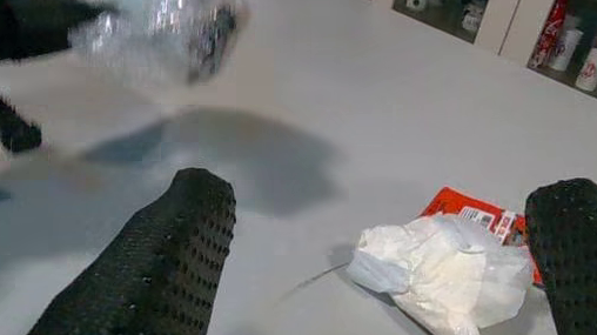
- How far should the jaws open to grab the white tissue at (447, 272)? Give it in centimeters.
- 6.5 centimeters
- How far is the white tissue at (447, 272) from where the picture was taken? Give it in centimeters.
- 19.8 centimeters
